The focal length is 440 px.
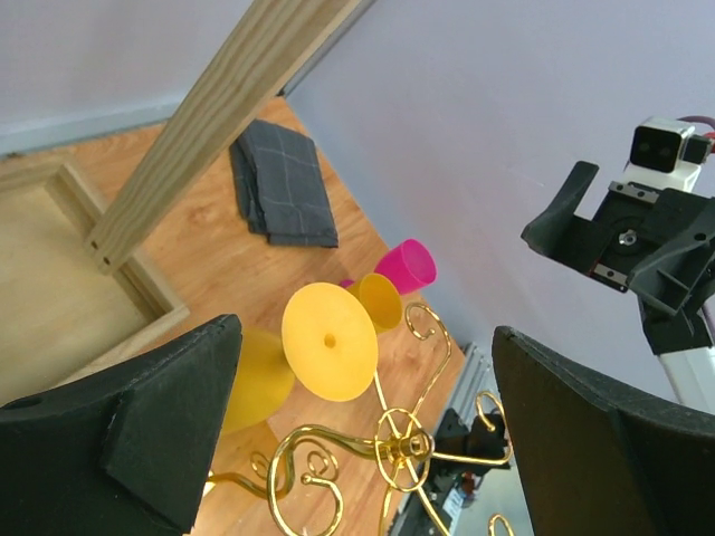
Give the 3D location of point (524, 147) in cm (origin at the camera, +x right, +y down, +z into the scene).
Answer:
(29.4, -22.8, 79.8)

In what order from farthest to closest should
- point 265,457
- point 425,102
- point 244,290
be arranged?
point 425,102 > point 244,290 > point 265,457

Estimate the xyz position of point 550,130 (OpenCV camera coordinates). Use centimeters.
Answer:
(32.8, -25.1, 76.6)

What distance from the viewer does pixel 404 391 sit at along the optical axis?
81.8 centimetres

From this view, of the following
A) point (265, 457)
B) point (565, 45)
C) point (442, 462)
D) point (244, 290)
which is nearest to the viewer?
point (265, 457)

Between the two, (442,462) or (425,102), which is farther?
(425,102)

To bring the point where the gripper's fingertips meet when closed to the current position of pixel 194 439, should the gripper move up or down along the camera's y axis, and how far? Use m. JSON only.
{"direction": "down", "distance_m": 0.025}

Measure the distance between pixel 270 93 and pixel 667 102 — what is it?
0.664m

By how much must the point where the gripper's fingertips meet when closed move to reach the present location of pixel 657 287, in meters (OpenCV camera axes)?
(0.237, -0.006, 0.199)

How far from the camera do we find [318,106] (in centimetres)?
95.1

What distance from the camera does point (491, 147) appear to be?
0.826 meters

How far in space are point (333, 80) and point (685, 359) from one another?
78.0cm

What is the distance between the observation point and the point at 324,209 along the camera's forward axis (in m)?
0.821

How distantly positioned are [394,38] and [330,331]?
2.377ft

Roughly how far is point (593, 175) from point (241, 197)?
1.692ft

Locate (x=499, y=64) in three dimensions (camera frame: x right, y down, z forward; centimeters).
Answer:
(23.7, -36.3, 75.6)

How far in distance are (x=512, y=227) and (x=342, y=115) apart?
16.81 inches

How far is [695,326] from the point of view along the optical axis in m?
0.455

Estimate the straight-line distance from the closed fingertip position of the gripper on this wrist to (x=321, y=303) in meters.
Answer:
0.129

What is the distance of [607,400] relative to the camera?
81 mm

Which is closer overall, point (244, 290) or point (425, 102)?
point (244, 290)

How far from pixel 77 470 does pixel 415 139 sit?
0.884 m

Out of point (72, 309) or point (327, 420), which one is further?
point (327, 420)

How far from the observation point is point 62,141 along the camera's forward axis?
0.559 m

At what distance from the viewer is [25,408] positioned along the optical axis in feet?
0.226

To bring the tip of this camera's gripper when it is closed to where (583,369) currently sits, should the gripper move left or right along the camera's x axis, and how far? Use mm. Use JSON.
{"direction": "right", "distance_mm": 51}

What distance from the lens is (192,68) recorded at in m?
0.664
